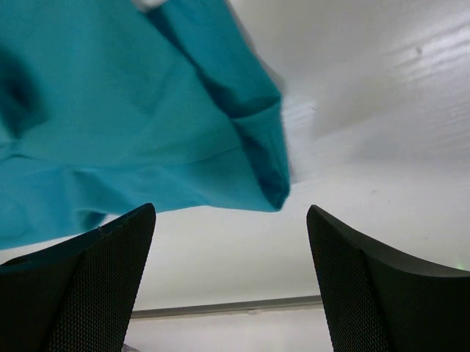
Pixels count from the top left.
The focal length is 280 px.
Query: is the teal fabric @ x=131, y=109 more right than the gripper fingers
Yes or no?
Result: No.
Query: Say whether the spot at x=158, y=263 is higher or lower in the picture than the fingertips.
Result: Lower.
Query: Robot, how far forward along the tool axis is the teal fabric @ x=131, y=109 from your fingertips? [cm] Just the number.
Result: 5.5
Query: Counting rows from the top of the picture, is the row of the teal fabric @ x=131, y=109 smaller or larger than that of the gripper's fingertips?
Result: Smaller.
